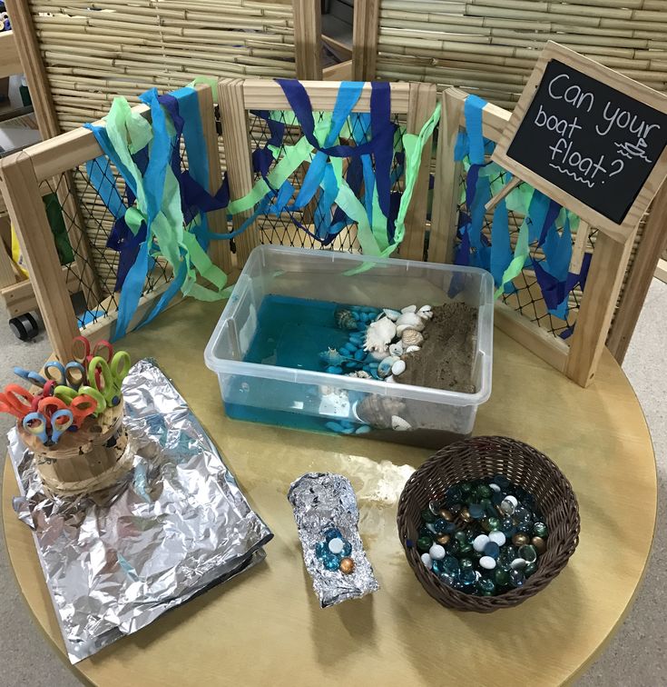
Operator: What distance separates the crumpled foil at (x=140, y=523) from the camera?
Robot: Roughly 1.27 m.
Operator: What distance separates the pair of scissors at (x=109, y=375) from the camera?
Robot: Roughly 1.24 m.
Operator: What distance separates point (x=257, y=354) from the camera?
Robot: Roughly 1.51 m.
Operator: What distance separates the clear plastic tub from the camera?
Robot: Roughly 1.39 m.
